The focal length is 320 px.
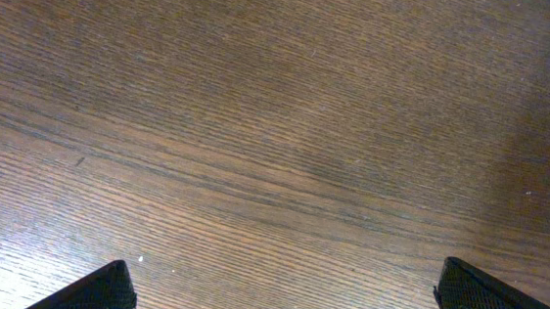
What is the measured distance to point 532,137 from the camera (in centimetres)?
16.6

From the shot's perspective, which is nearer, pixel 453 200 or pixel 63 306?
pixel 63 306

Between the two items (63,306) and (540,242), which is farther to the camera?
(540,242)

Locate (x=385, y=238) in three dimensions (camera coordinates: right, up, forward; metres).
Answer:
(0.059, -0.045, 0.166)

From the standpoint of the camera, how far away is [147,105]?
168 millimetres

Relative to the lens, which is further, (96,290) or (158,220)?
(158,220)

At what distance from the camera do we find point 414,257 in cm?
16.5

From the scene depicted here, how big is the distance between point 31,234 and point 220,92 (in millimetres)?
122

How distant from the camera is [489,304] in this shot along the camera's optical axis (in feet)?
0.227

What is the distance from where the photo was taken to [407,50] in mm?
168

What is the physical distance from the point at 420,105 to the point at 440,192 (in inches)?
1.90

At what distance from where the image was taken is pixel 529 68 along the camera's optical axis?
167mm

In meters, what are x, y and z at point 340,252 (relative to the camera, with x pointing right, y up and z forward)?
(0.035, -0.052, 0.166)

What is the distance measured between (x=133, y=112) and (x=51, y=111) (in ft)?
0.138

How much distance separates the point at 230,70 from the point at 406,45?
9.5cm

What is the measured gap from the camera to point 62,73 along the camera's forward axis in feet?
0.552

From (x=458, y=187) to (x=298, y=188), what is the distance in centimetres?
8.6

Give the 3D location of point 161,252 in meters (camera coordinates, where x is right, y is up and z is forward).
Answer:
(-0.059, -0.051, 0.166)

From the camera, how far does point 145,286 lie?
0.545ft

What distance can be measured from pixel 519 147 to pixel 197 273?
0.611 feet

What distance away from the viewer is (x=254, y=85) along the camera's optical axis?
168 millimetres
